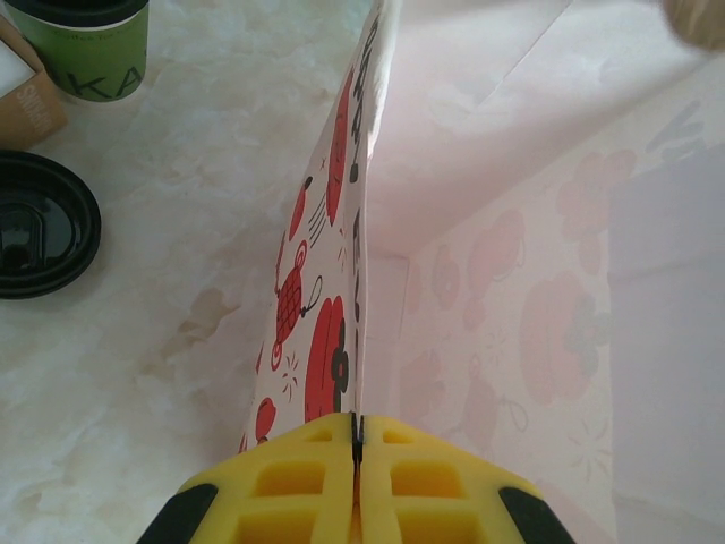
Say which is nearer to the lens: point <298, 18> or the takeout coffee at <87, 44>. The takeout coffee at <87, 44>.
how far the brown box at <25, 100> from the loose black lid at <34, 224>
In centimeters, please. Approx. 7.5cm.
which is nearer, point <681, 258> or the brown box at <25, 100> Point <681, 258>.
